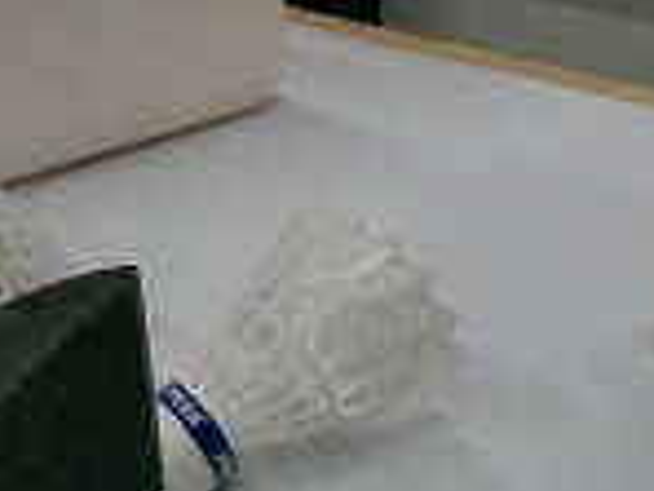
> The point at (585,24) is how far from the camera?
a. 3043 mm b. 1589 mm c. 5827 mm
b
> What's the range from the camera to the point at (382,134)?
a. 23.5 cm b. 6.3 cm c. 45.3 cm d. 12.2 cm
c
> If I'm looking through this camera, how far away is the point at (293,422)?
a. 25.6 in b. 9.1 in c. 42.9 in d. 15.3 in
b
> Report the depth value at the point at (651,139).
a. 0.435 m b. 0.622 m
a
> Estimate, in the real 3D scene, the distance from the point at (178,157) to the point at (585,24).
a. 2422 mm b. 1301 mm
b
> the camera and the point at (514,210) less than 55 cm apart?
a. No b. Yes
b
